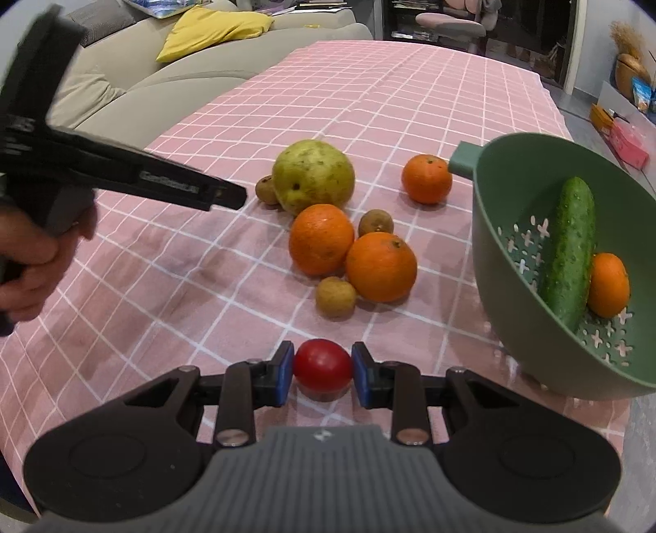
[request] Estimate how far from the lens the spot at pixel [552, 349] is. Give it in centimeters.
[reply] I'd say 9.9 cm.
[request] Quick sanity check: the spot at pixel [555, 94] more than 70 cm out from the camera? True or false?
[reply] true
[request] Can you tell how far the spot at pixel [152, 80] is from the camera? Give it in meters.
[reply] It's about 0.730 m away.
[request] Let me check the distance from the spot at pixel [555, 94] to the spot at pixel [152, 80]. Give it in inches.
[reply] Roughly 105.5 in.
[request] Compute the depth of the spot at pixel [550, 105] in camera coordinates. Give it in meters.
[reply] 0.412 m, roughly.
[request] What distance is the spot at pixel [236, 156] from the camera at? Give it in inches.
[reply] Somewhere near 12.9 in.
